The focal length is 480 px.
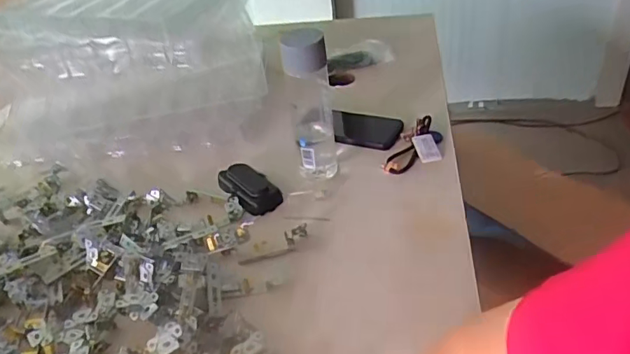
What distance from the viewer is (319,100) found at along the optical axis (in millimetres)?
647

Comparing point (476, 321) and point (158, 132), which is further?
point (158, 132)

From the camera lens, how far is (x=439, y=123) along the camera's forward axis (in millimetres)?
769

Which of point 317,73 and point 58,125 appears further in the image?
point 58,125

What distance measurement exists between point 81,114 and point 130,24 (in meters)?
0.208

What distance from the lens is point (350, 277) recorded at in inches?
22.11

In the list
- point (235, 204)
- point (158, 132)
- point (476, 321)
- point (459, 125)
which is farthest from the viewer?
point (459, 125)

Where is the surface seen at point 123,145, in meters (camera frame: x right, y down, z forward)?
(-0.316, -0.052, 0.798)

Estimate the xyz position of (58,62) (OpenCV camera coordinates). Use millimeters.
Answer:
(-369, -166, 698)

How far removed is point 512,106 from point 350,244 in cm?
217.9

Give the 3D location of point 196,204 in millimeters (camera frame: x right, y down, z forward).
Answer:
(-164, 38, 672)

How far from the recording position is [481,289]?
939 mm

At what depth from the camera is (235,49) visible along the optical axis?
79.6cm

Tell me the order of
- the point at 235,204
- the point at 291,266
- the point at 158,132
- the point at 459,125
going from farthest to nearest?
1. the point at 459,125
2. the point at 158,132
3. the point at 235,204
4. the point at 291,266

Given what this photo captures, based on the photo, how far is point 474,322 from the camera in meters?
0.360

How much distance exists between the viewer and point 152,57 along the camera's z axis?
0.672m

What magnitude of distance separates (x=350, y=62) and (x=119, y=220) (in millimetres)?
583

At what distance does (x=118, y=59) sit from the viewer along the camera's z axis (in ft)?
2.292

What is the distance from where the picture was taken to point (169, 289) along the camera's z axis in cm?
52.9

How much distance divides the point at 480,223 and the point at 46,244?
0.839 metres

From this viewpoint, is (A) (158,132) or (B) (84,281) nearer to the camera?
(B) (84,281)

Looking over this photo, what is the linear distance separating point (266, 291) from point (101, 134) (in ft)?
1.446

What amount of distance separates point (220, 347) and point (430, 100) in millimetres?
767
